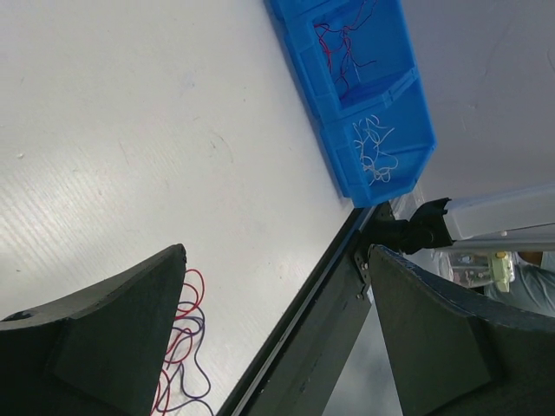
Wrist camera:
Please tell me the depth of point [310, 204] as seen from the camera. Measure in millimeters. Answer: 519
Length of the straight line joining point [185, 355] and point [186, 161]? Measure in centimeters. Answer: 19.6
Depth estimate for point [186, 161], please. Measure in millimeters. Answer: 356
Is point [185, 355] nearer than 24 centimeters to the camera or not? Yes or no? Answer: No.
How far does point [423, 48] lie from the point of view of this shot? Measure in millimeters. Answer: 714
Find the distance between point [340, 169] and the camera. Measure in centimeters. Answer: 55.1
